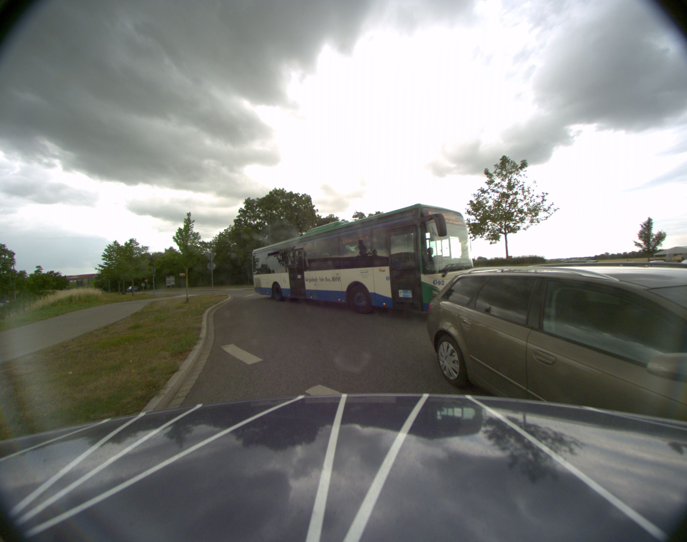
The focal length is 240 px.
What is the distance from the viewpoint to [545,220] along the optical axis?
1579 cm

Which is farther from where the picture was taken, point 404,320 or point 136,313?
point 136,313

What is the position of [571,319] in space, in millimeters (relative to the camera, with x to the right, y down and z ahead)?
(1825, 367, 1943)

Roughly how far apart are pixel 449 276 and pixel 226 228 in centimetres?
6618

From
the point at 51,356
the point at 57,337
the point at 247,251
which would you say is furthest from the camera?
the point at 247,251

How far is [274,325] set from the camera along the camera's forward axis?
7490mm

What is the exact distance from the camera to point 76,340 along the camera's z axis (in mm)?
6580

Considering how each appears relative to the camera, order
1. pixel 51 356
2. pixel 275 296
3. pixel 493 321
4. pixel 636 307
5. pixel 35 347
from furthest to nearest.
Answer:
pixel 275 296 → pixel 35 347 → pixel 51 356 → pixel 493 321 → pixel 636 307

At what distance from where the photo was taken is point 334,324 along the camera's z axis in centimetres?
716

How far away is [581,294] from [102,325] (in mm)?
12760

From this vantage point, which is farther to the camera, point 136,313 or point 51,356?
point 136,313

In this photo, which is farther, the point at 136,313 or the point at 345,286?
the point at 136,313

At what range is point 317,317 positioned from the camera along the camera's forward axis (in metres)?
8.19

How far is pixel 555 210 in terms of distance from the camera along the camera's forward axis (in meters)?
14.5

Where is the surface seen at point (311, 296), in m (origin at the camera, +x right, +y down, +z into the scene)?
(-1.35, 0.91, 9.72)

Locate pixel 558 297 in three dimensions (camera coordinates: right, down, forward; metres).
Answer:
(1.66, 0.19, 1.88)

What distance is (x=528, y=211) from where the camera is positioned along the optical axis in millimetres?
16171

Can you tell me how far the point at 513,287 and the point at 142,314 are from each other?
13.7 metres

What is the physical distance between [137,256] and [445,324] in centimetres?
3277

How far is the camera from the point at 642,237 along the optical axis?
24.9 m

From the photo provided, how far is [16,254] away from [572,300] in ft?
118

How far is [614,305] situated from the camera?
1.52 meters

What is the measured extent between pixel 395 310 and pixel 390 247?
84.4 inches
